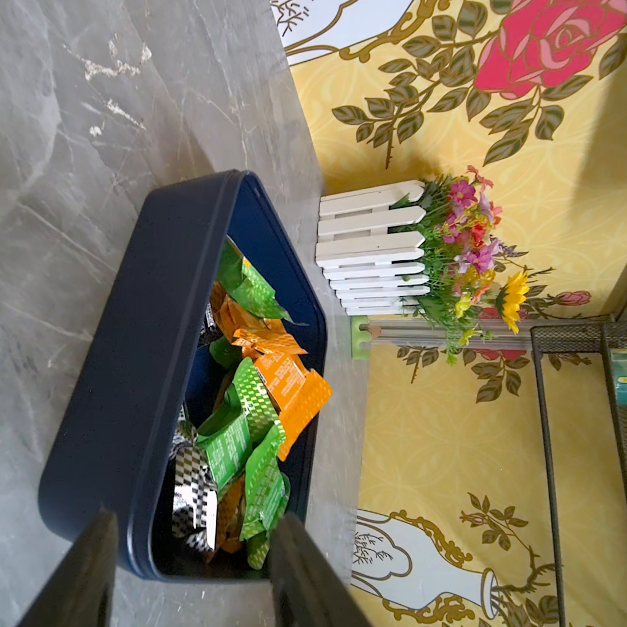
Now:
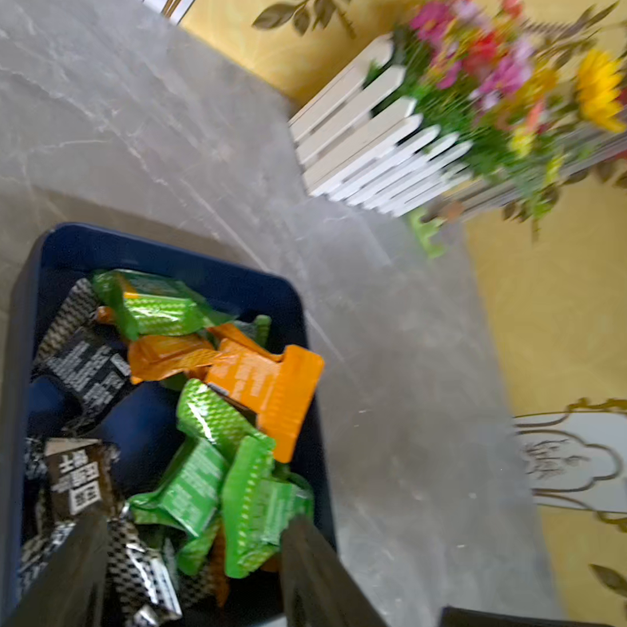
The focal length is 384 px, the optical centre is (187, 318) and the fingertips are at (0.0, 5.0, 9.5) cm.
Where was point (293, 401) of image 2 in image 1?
[300, 414]
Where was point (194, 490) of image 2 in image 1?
[227, 450]
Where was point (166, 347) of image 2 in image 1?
[248, 319]
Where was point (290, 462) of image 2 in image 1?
[283, 463]
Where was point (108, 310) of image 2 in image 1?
[220, 265]
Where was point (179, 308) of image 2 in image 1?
[264, 294]
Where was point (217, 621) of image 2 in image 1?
[201, 568]
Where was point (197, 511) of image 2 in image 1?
[223, 469]
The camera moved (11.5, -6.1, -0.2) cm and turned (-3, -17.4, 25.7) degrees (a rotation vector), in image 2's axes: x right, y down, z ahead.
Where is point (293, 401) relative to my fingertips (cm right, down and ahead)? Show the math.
In image 1: (300, 414)
Lens distortion: small
Without the rotation = (300, 414) rotated by (3, 17.4, -25.7) degrees = (472, 312)
Shift in x = 472 - 293 = 179 px
Pixels from centre = 472 - 187 = 285 px
Depth = (focal length * move right - pixels from centre * move ahead) / shift = (384 * 11.5 - 285 * (-0.2)) / 179 = (4416 - (-57)) / 179 = 4473 / 179 = 25.0 cm
Right of the camera ~ 6.9 cm
Down from the camera ~ 5.1 cm
Offset = (right, down, depth) - fingertips = (6.9, 5.1, 25.0) - (0.0, 5.0, 9.5) = (6.9, 0.1, 15.5) cm
If I closed now, would that point be between the fingertips? no
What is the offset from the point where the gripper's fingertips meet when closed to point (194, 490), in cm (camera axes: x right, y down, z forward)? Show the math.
In image 1: (227, 450)
Lens distortion: small
Without the rotation = (227, 450) rotated by (3, 17.4, -25.7) degrees = (403, 381)
Shift in x = 403 - 194 = 209 px
Pixels from centre = 403 - 187 = 216 px
Depth = (focal length * move right - pixels from centre * move ahead) / shift = (384 * 11.5 - 216 * (-0.2)) / 209 = (4416 - (-43.2)) / 209 = 4459.2 / 209 = 21.3 cm
Right of the camera ~ 0.4 cm
Down from the camera ~ 9.0 cm
Offset = (right, down, depth) - fingertips = (0.4, 9.0, 21.3) - (0.0, 5.0, 9.5) = (0.4, 4.0, 11.8) cm
If I closed now, would that point be between the fingertips? no
